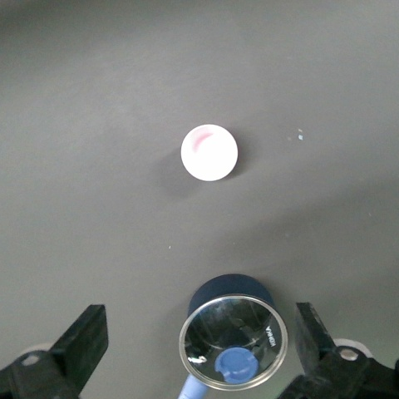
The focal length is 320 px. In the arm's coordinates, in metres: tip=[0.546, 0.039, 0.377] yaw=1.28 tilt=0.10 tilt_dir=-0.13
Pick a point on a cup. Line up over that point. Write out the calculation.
Cup: pixel (208, 152)
Where the gripper would land: (211, 197)
Error right in the picture ≈ -0.003 m
Error up in the picture ≈ 0.075 m
Picture right, in the arm's axes = (cos(yaw), sin(yaw)) = (cos(1.28), sin(1.28)) = (0.287, 0.958)
Picture up, in the arm's axes = (-sin(yaw), cos(yaw)) = (-0.958, 0.287)
Move = error right × picture right + error up × picture up = -0.003 × (0.287, 0.958) + 0.075 × (-0.958, 0.287) = (-0.073, 0.019) m
Target = tip + move = (0.546, 0.039) + (-0.073, 0.019) = (0.473, 0.058) m
Length of the move = √((-0.073)² + 0.019²) = 0.075 m
Already lined up (within 0.02 m)? 0.075 ≥ 0.02, so no
